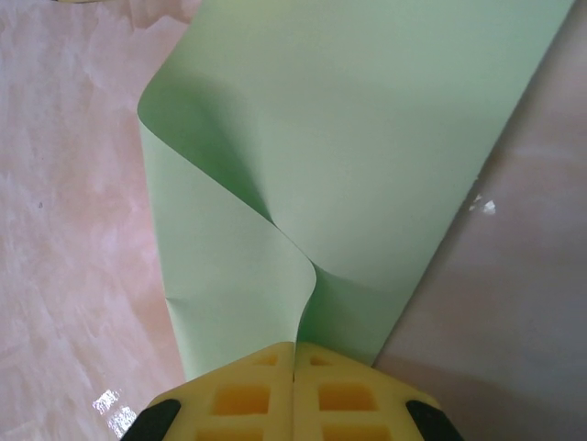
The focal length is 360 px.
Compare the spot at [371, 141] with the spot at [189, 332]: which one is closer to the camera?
The spot at [371, 141]
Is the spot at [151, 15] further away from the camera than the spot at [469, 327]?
Yes
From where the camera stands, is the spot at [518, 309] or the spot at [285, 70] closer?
The spot at [518, 309]
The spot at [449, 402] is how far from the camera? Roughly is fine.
Approximately 3 inches
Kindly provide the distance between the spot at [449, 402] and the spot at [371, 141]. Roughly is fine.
Approximately 2 inches
